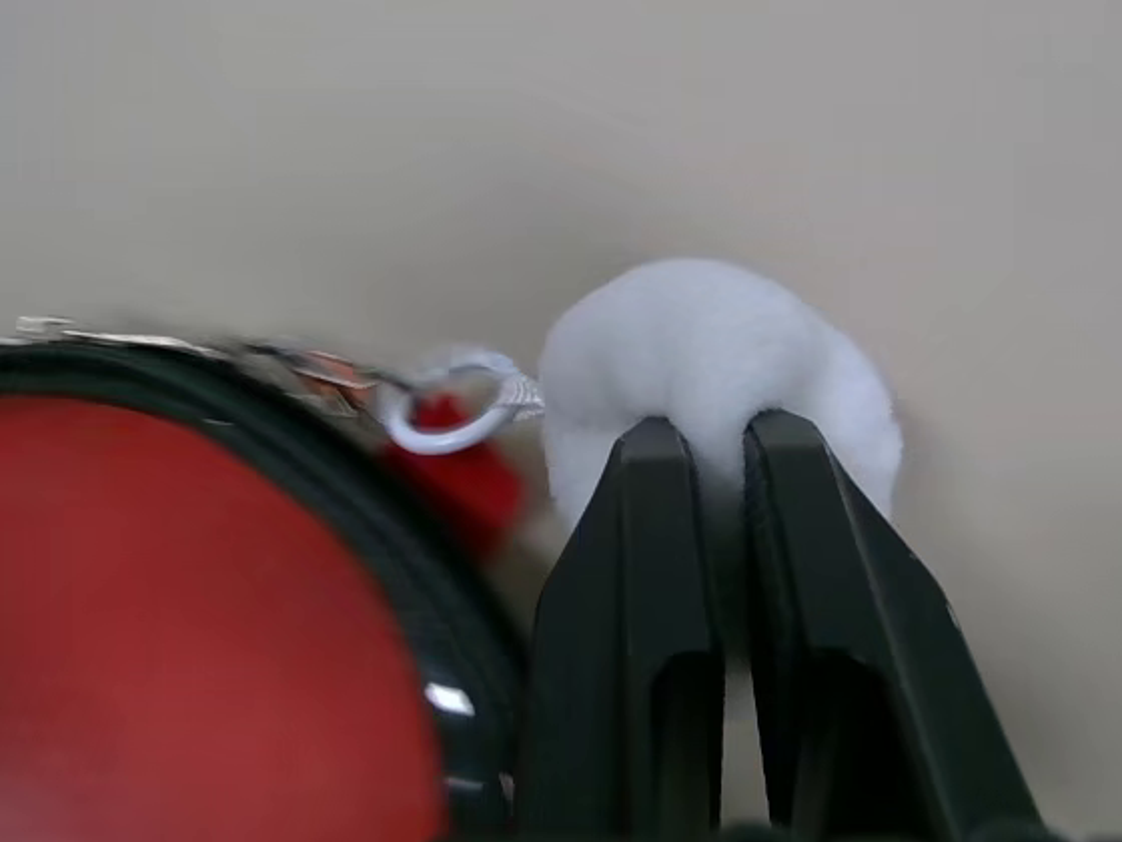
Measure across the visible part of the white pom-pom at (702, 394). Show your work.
Real size ~ 4.9 cm
Endpoints: (543, 404), (885, 383)
Size in pixels = sqrt((885 - 543)**2 + (404 - 383)**2) = 343 px
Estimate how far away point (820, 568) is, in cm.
6.5
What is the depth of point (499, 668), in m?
0.121
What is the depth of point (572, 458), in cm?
10.6
